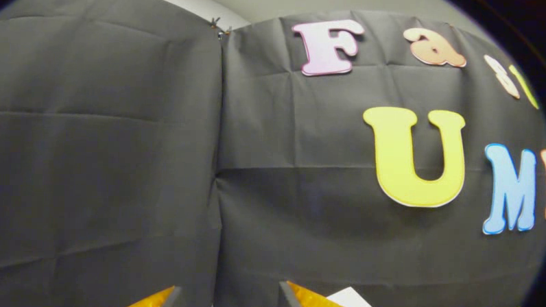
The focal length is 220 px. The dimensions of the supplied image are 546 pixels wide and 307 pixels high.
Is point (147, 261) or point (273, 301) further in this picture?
point (273, 301)

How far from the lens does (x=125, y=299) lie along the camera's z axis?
0.379m

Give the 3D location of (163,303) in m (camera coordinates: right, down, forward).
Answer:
(-0.063, 0.102, 0.090)

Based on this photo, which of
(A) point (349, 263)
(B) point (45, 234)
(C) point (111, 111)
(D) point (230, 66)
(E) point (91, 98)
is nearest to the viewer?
(B) point (45, 234)

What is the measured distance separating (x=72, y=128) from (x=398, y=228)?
3.034 ft

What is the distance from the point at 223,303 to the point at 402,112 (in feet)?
3.302

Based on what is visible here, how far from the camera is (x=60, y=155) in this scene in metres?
0.338

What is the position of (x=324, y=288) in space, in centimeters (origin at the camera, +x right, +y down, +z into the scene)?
(18.6, 46.3, 55.3)

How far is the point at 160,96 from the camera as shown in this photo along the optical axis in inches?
24.99

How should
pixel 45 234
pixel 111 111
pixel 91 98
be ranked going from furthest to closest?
pixel 111 111 > pixel 91 98 > pixel 45 234

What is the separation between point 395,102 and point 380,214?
395 millimetres

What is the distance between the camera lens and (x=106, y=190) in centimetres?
43.7

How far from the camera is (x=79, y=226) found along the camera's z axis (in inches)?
13.68

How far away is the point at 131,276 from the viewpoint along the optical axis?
0.423 metres

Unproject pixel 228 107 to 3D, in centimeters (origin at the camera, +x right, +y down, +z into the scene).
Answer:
(-17.5, -22.0, 87.1)

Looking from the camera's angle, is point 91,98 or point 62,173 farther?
point 91,98

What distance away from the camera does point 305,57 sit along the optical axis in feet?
2.605

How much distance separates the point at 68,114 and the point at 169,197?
41.7 centimetres

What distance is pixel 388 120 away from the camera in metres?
0.611

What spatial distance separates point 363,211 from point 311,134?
314 mm

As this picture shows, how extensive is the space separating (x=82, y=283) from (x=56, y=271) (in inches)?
3.34

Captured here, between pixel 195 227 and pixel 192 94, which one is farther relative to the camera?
pixel 192 94

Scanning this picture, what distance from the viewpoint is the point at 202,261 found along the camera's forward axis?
2.138ft
